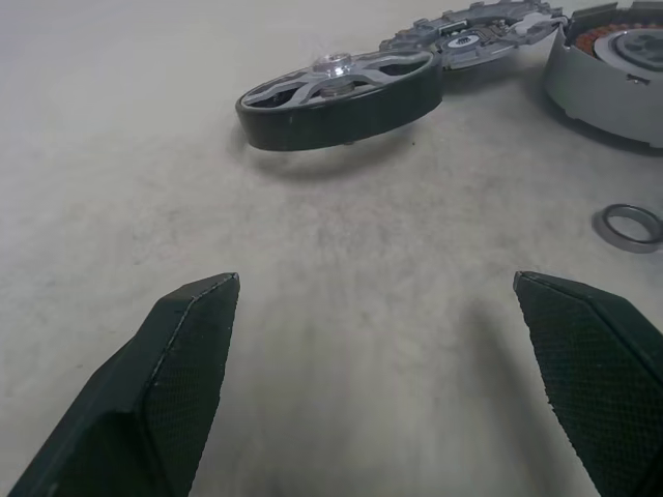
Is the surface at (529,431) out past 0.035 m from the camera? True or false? True.
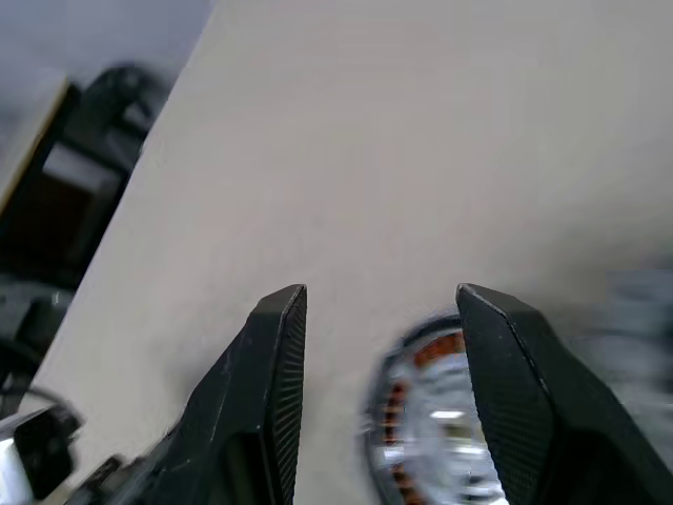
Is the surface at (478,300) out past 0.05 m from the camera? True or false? True.
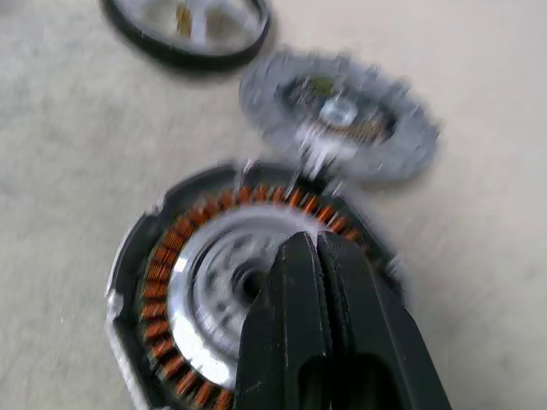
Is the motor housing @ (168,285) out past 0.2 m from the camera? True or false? False.
